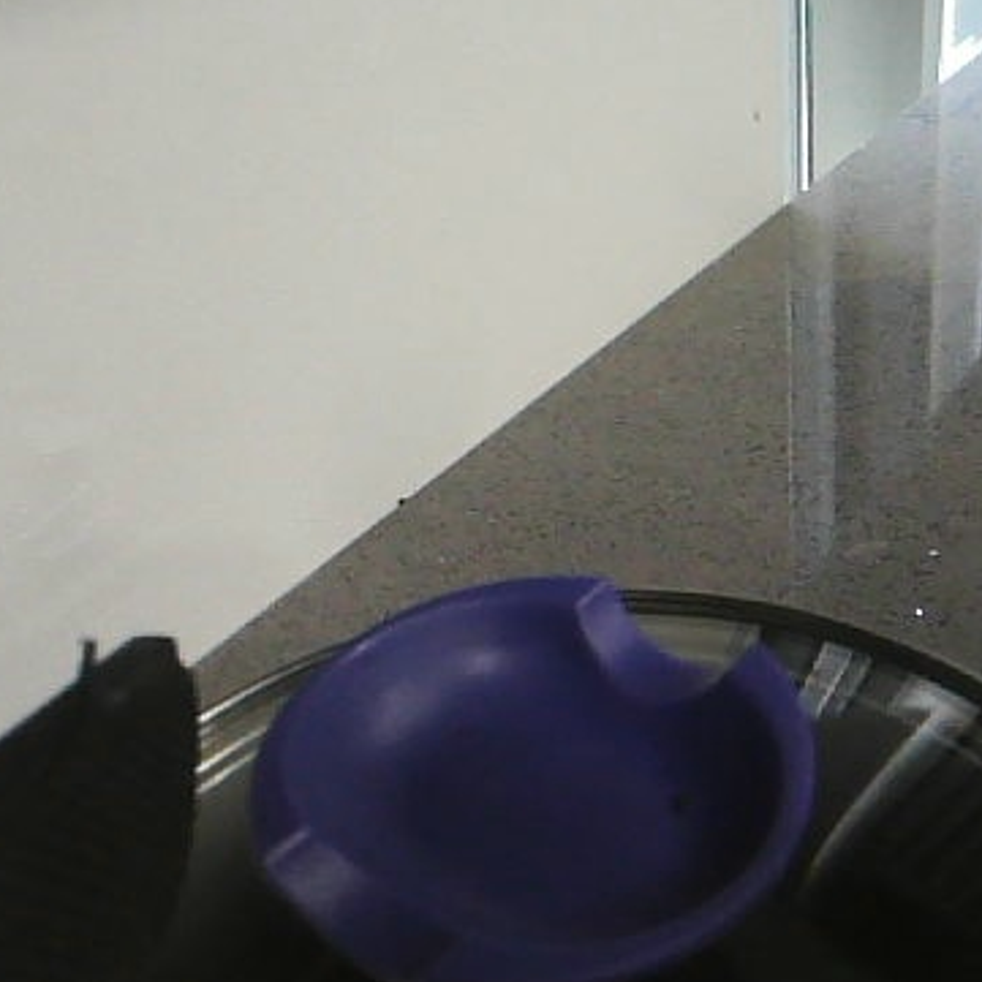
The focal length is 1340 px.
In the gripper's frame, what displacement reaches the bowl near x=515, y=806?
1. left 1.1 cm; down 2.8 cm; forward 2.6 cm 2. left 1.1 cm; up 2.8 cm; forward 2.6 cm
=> 1
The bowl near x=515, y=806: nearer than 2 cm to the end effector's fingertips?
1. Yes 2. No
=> 2
